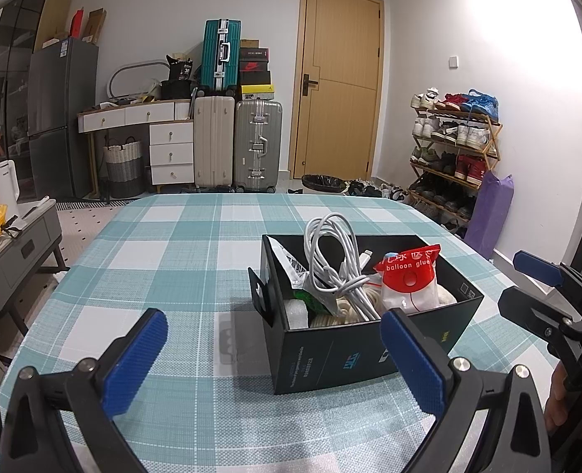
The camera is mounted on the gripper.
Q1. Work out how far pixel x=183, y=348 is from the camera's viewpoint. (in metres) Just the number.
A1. 0.183

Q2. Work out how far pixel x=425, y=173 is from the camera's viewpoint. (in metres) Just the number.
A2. 1.726

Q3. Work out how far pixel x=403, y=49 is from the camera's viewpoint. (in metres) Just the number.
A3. 1.772

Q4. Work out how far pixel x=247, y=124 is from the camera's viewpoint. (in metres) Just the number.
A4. 1.658

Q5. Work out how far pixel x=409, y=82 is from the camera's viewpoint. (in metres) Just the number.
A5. 1.841

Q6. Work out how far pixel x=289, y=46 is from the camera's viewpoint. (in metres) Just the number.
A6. 1.808

